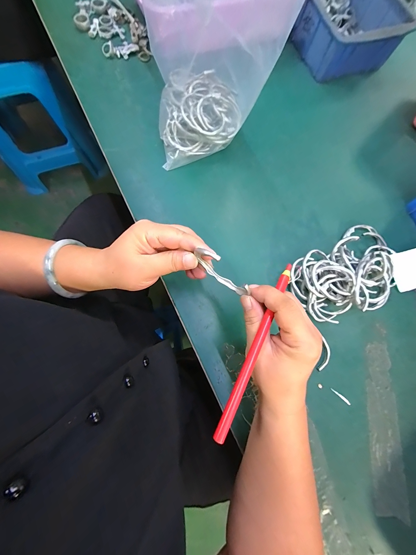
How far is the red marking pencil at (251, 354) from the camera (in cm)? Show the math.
Opposite edges: (290, 263), (217, 442)
True span parallel to the image plane ≈ 17.2 cm
Span in the image = √((290 − 217)² + (442 − 263)²) = 193 px
Focal length ≈ 220 px
Distance = focal length × true span / span in the image = 220 × 17.2 / 193 = 19.6 cm
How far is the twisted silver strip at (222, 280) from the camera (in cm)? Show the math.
Opposite edges: (198, 248), (240, 295)
True span parallel to the image plane ≈ 6.3 cm
Span in the image = √((240 − 198)² + (295 − 248)²) = 63 px
Distance = focal length × true span / span in the image = 220 × 6.3 / 63 = 22.0 cm
